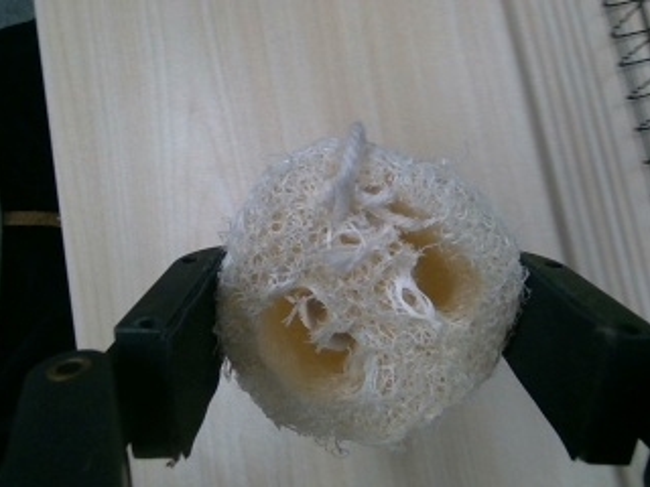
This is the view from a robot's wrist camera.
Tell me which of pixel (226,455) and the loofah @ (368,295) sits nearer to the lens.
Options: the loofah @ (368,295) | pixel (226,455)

the loofah @ (368,295)

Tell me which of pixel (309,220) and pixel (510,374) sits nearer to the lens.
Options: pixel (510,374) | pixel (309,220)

pixel (309,220)

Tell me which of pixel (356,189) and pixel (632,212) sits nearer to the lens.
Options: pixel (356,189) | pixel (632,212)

pixel (356,189)

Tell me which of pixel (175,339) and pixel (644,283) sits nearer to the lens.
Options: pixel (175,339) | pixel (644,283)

pixel (175,339)

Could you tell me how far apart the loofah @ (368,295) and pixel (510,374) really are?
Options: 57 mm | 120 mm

120 mm

